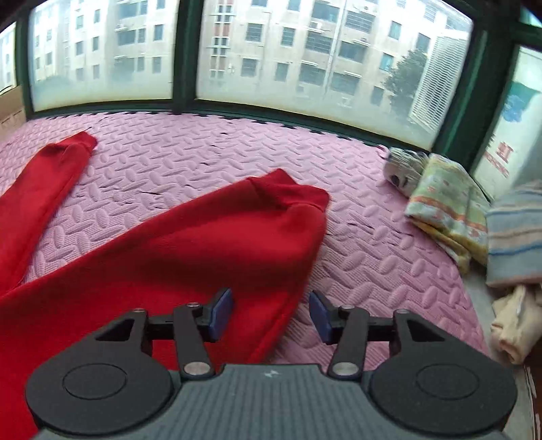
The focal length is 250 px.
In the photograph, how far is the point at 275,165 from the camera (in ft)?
1.075

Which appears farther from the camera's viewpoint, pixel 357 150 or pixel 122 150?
pixel 357 150

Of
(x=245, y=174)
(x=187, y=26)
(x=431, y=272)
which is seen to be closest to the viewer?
(x=431, y=272)

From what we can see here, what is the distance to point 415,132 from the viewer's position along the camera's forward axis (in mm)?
480

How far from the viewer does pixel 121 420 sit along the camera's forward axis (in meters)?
0.034

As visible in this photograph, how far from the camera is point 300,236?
185 mm

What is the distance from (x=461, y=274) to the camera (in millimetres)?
226

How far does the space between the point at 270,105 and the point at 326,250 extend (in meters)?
0.397

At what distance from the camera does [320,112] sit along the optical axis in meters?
0.487

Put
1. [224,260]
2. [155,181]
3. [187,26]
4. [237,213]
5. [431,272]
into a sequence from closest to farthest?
[224,260] < [237,213] < [431,272] < [155,181] < [187,26]

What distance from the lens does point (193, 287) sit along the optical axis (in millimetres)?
148

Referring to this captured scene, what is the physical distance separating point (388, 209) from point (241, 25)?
1.439ft

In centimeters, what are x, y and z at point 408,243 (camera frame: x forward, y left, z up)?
(24.9, -15.2, -1.1)

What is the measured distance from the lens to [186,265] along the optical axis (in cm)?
15.0

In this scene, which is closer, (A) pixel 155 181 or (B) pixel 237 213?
(B) pixel 237 213

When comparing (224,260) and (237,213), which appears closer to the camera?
(224,260)

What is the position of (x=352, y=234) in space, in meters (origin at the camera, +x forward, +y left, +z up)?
(0.245, -0.083, 0.000)

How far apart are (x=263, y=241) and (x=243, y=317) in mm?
54

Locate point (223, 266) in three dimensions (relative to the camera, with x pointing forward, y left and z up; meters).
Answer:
(0.153, 0.029, -0.020)

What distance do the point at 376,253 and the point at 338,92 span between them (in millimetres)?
389

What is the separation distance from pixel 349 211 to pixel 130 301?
23.5 cm

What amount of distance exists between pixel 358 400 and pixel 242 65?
0.548m

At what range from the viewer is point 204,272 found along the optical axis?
0.494 ft
